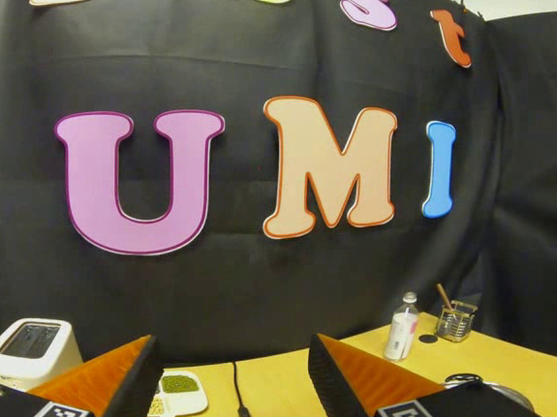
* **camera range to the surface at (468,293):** 93.5 centimetres.
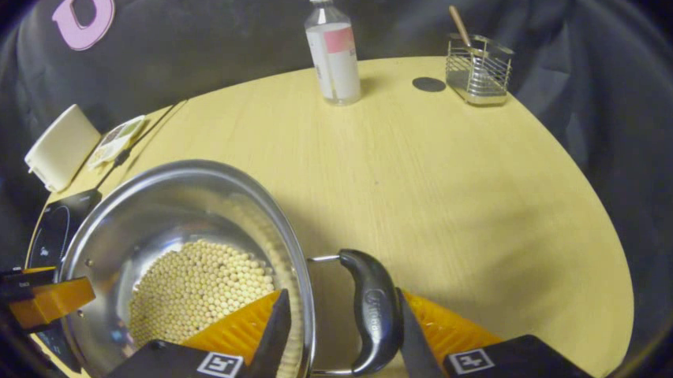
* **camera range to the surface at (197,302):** 19.0 centimetres.
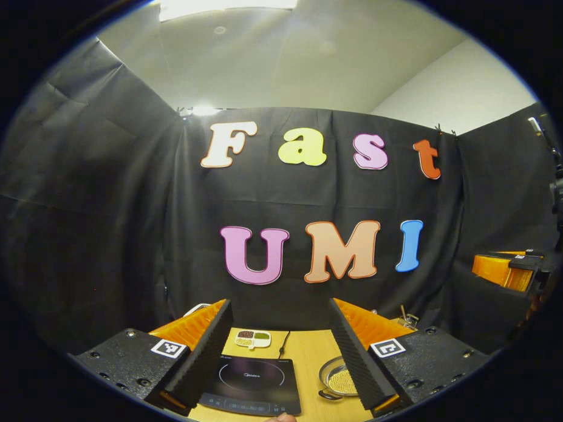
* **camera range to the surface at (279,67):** 112.3 centimetres.
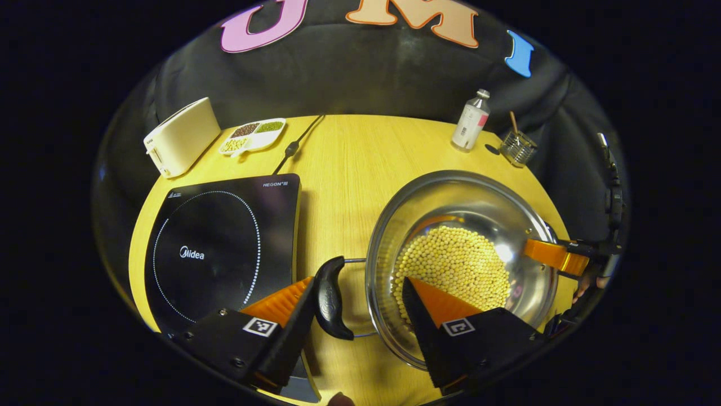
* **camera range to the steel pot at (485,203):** 19.6 centimetres.
